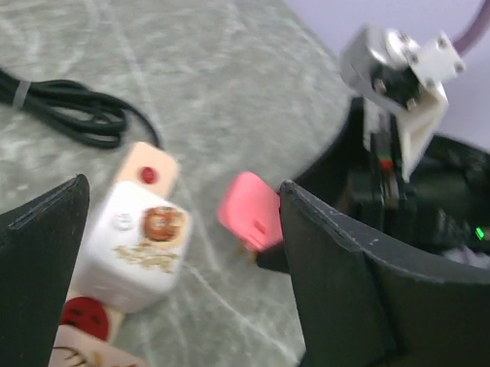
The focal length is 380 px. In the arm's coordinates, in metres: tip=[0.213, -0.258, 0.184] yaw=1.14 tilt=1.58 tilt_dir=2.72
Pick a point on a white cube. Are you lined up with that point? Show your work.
White cube: at (137, 233)
Going straight down, the gripper lands at: (117, 260)
Gap right in the image ≈ 0.009 m
Gap up in the image ≈ 0.017 m
Image right, in the arm's axes = (cos(yaw), sin(yaw)) = (cos(1.14), sin(1.14)) = (0.418, 0.909)
Image up, in the arm's axes = (-sin(yaw), cos(yaw)) = (-0.909, 0.418)
Move = gap right × image right + gap up × image up = 0.009 × (0.418, 0.909) + 0.017 × (-0.909, 0.418) = (-0.012, 0.015) m
Goal = tip + move = (0.213, -0.258) + (-0.012, 0.015) = (0.201, -0.243) m
Length of the move = √((-0.012)² + 0.015²) = 0.019 m
Lined up (within 0.02 m)? 0.019 < 0.02, so yes
